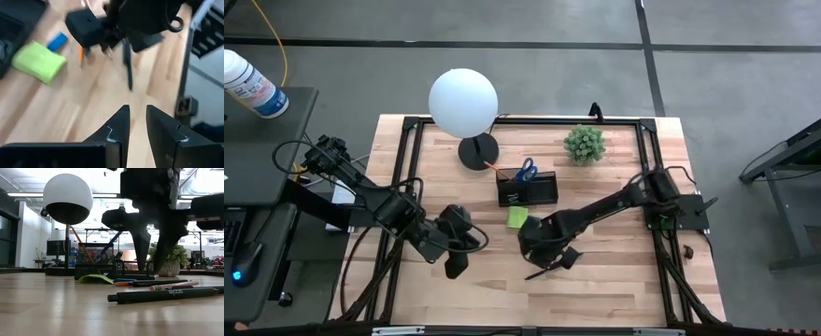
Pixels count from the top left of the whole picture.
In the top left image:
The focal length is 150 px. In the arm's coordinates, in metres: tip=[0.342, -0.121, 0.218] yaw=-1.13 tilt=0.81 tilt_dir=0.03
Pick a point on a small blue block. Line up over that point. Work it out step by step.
Small blue block: at (57, 41)
Where the gripper would land: (88, 134)
Offset right in the image ≈ -0.088 m
Offset up in the image ≈ 0.193 m
Image right, in the arm's axes = (cos(yaw), sin(yaw)) = (cos(-1.13), sin(-1.13)) = (0.427, -0.904)
Image up, in the arm's axes = (-sin(yaw), cos(yaw)) = (0.904, 0.427)
Move = offset right × image right + offset up × image up = -0.088 × (0.427, -0.904) + 0.193 × (0.904, 0.427) = (0.137, 0.162) m
New position = tip + move = (0.342, -0.121) + (0.137, 0.162) = (0.479, 0.041) m
Distance to move = √(0.137² + 0.162²) = 0.212 m
Lined up already (within 0.02 m)? 0.212 ≥ 0.02, so no
